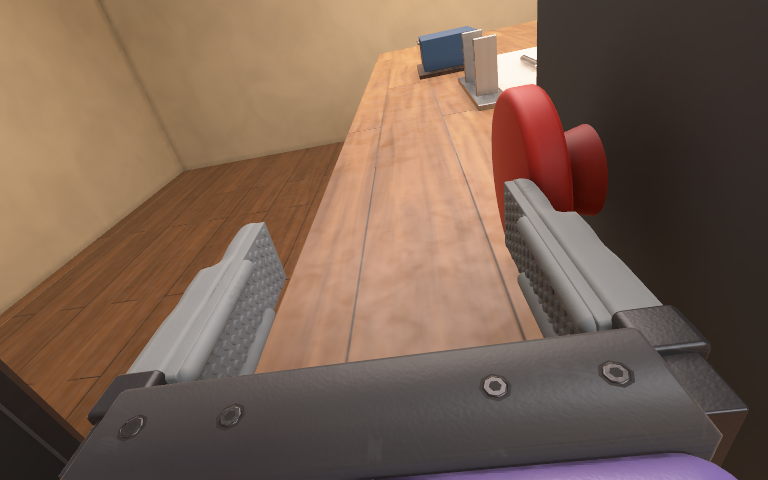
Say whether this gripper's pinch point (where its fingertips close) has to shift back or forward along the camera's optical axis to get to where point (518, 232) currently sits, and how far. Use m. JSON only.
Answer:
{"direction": "back", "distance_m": 0.026}

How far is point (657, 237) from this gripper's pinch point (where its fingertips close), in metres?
0.117

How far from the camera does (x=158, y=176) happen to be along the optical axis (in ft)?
10.490

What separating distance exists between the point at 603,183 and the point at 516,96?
0.167ft

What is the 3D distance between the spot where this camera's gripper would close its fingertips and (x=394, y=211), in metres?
0.353

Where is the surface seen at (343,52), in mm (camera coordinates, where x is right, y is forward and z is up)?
(-316, 2958, 1462)

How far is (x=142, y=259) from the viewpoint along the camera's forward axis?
2.135m

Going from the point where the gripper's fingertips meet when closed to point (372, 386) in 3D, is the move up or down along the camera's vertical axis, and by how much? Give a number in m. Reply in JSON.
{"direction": "down", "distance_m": 0.027}

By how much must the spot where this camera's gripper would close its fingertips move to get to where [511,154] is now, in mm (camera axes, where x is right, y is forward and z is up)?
(54, 11, 34)

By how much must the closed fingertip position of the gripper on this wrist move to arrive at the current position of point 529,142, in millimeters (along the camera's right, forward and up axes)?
(52, -14, 33)

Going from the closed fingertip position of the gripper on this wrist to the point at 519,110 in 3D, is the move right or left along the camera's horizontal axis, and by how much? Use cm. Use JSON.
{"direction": "right", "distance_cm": 5.1}

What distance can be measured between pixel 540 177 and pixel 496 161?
66 millimetres

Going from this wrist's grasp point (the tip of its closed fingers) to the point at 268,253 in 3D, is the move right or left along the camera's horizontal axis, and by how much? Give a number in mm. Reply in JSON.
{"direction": "left", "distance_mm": 46}

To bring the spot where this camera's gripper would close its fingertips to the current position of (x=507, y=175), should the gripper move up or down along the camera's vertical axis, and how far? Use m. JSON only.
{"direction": "up", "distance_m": 0.027}

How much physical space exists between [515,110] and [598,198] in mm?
53

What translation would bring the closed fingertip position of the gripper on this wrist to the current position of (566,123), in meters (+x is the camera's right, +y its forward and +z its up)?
(0.117, 0.091, 0.072)

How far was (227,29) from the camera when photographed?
2902 mm

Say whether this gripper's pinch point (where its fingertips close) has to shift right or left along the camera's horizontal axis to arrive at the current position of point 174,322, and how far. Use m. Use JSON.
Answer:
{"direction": "left", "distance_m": 0.058}

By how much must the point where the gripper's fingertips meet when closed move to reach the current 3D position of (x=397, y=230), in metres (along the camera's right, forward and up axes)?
(0.015, 0.307, 0.008)

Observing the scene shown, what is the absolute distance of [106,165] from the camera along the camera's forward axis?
2691 millimetres
